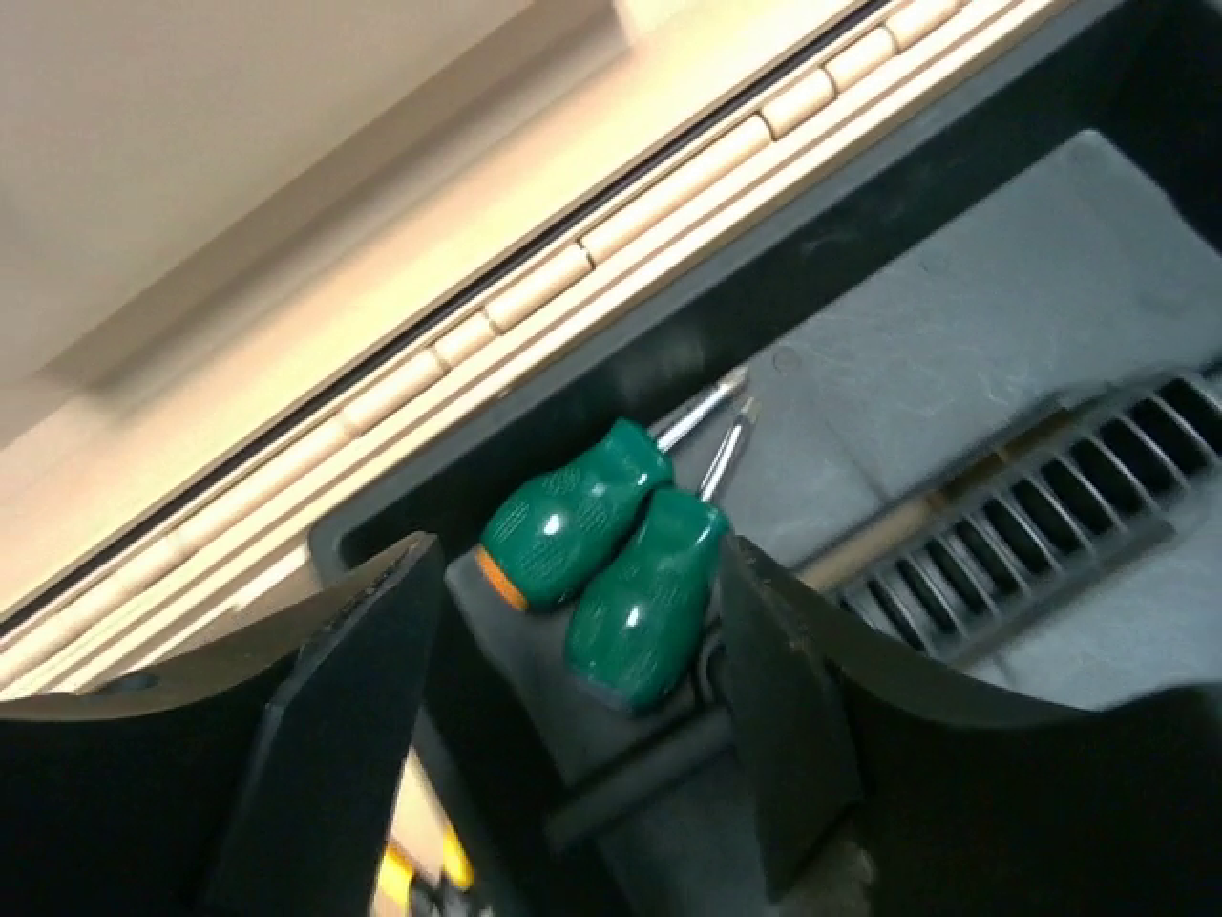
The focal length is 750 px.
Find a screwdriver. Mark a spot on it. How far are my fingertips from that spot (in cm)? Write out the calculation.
Where the fingertips would meet: pixel (579, 553), depth ≈ 14.9 cm
Screwdriver: pixel (638, 619), depth ≈ 19.5 cm
Ahead = object depth - fingertip depth = 19.5 - 14.9 = 4.6 cm
Right of the fingertips ≈ 1.3 cm
Down from the fingertips ≈ 2.3 cm
Straight-line distance = sqrt(ahead^2 + right^2 + down^2) = sqrt(4.6^2 + 1.3^2 + 2.3^2) = 5.3 cm
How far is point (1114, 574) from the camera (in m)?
0.20
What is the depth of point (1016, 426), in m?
0.21
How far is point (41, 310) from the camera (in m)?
0.16
